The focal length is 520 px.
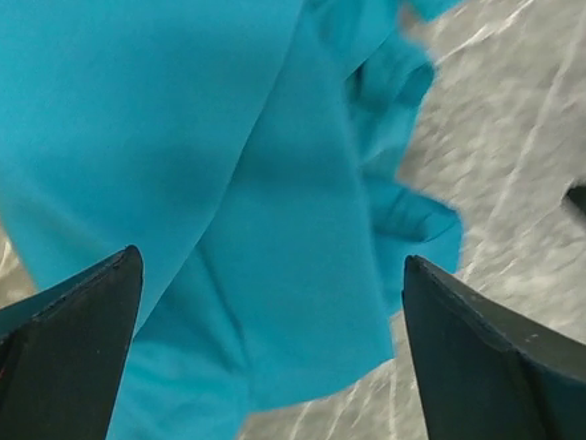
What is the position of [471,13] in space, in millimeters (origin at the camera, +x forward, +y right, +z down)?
(301, 105, -121)

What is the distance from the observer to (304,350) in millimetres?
271

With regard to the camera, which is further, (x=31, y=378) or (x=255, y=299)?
(x=255, y=299)

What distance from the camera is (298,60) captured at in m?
0.213

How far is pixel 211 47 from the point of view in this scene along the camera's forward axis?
19.6 centimetres

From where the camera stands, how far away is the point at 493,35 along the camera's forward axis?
12.28 inches

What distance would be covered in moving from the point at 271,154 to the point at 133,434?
0.517ft

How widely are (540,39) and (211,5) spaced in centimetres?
23.6

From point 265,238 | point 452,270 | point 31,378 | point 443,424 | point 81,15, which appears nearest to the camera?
point 31,378

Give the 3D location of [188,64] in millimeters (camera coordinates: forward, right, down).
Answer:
(196, -40, -59)

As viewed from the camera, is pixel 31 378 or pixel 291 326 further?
pixel 291 326

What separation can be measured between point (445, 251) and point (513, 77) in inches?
5.84

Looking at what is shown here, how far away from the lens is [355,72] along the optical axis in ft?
0.833

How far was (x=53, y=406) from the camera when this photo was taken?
9.7cm

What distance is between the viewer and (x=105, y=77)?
7.50 inches

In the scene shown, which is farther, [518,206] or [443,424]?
[518,206]

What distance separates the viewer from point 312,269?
242mm

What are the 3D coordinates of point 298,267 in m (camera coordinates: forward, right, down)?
(0.243, 0.002, 0.022)

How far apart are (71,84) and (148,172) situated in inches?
1.68

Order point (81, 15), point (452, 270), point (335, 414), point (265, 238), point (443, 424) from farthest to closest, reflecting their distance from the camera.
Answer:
1. point (335, 414)
2. point (452, 270)
3. point (265, 238)
4. point (81, 15)
5. point (443, 424)

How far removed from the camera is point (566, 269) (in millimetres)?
407

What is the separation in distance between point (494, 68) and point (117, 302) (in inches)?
11.01
